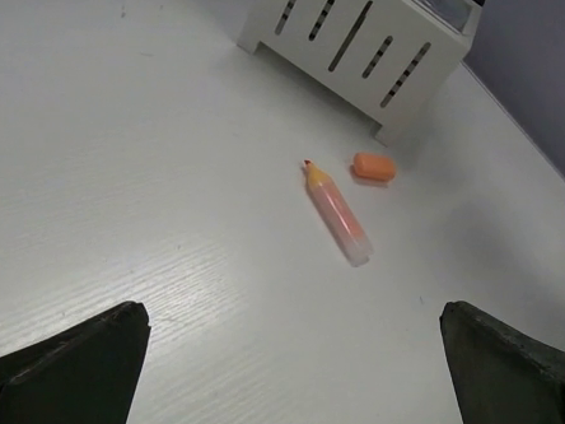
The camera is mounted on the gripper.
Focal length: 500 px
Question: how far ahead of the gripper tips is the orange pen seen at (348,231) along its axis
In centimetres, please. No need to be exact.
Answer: About 20 centimetres.

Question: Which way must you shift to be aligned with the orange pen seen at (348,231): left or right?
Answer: Right, I think.

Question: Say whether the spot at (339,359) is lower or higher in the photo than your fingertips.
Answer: The spot at (339,359) is lower in the photo.

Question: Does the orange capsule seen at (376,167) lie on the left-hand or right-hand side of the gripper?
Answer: I'm going with right.

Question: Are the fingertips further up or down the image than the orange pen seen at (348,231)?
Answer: The fingertips are further down in the image.

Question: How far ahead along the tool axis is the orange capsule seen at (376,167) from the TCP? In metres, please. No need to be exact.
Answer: 0.28 metres forward.

